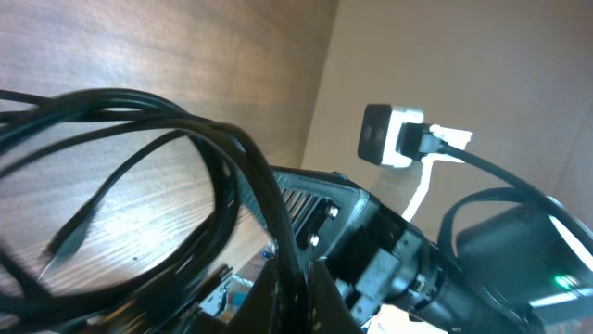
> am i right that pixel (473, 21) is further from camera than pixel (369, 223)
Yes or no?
Yes.
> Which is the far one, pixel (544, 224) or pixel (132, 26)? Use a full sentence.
For pixel (544, 224) versus pixel (132, 26), the deeper object is pixel (132, 26).
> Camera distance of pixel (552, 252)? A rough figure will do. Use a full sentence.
Pixel (552, 252) sits 0.16 m from the camera.
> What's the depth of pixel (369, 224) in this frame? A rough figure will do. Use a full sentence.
The depth at pixel (369, 224) is 0.18 m.
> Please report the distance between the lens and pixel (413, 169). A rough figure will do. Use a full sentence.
Pixel (413, 169) appears at a camera distance of 0.20 m.
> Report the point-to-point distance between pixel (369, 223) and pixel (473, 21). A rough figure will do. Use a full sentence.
Pixel (369, 223) and pixel (473, 21) are 0.79 m apart.
